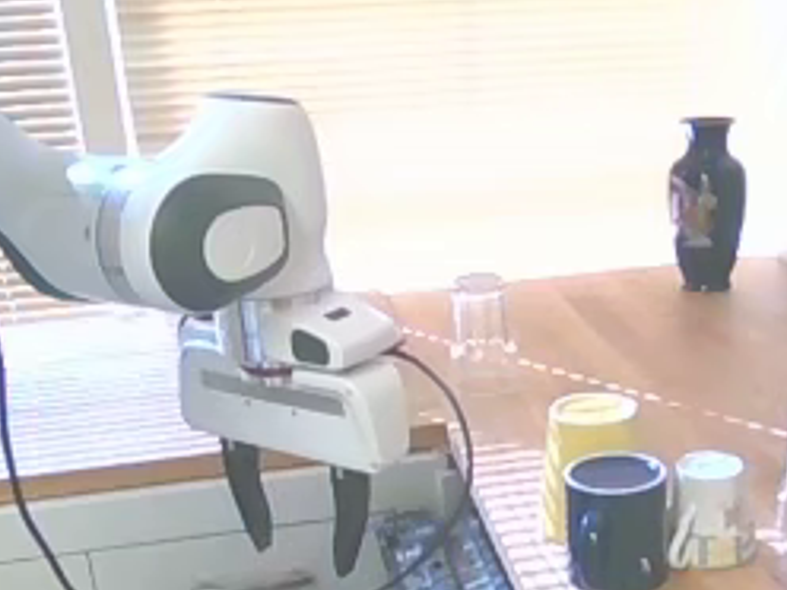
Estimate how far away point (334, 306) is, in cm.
87.6
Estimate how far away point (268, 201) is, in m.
0.787
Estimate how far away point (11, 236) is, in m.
0.792
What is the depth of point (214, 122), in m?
0.797
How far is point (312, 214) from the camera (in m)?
0.844
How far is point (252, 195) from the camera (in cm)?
77.6
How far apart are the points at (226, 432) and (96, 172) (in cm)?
23.2
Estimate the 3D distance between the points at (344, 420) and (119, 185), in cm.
21.6
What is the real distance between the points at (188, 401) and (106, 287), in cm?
18.2
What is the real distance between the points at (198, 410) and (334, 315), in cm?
16.1
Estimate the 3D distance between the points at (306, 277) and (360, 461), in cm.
13.3
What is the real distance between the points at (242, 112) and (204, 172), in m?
0.063
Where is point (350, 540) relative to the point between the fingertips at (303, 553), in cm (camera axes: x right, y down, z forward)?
4.2, -1.2, -3.7
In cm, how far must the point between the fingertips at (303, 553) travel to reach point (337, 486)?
9.1
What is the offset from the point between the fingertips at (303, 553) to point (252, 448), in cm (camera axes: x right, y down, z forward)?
-3.7, -8.2, -1.2
